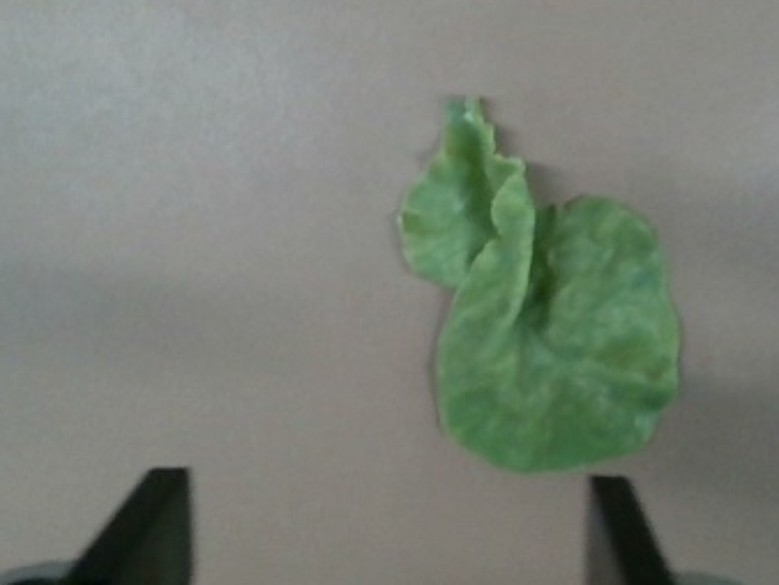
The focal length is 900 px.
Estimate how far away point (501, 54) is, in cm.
33.2
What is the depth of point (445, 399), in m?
0.339
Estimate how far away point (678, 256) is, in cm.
33.4
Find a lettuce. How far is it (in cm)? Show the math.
Location: (558, 339)
Edges: (512, 157), (580, 465)
Size in pixels = √((580 - 512)² + (465 - 157)²) = 315 px
Real size ≈ 11.9 cm
Depth = focal length · real size / size in pixels = 900 · 11.9 / 315 = 34.0 cm
